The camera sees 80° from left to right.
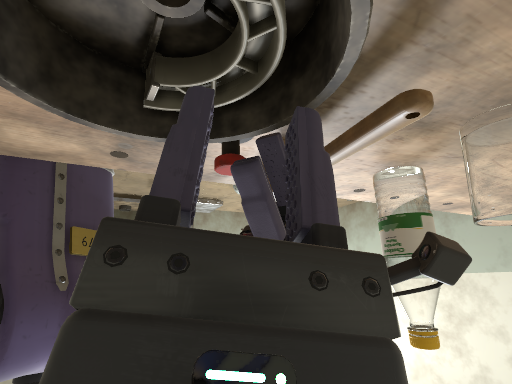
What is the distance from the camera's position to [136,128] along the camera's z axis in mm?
186

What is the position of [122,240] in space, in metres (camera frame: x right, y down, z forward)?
(-0.029, 0.010, 0.066)

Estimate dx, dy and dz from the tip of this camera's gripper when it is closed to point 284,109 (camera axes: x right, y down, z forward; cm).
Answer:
(1.7, -1.4, 4.7)

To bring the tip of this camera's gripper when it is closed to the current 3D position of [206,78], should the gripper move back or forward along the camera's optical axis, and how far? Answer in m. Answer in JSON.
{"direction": "forward", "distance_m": 0.041}

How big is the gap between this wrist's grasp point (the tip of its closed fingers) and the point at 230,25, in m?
0.064

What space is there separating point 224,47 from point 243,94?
26mm

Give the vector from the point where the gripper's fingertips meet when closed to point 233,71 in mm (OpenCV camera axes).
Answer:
(-11, -34, 44)

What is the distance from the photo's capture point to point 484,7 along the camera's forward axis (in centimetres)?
16.4

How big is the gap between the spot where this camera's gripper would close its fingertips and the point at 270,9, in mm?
47

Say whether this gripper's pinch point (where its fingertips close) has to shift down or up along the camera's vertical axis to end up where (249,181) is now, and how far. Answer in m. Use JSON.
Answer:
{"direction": "down", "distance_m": 0.026}

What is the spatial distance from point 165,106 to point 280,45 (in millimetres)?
81

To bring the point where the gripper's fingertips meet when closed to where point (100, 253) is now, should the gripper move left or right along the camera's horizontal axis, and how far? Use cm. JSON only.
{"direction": "left", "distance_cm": 3.1}

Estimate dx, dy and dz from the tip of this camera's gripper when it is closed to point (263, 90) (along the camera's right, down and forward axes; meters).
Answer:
(0.006, -0.029, 0.061)

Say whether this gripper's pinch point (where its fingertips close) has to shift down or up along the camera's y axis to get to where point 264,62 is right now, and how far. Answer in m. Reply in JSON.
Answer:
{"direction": "up", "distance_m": 0.034}

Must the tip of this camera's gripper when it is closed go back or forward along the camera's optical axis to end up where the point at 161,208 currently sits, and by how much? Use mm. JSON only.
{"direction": "back", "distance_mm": 46}

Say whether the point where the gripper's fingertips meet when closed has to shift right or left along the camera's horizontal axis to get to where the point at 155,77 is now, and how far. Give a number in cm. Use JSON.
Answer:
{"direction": "left", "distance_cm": 5.4}

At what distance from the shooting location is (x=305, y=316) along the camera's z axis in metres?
0.065

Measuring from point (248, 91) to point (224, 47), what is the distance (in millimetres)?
26

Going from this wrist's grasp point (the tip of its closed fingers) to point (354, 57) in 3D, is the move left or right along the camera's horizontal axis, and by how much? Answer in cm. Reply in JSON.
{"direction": "right", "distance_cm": 4.2}

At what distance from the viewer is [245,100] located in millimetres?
193
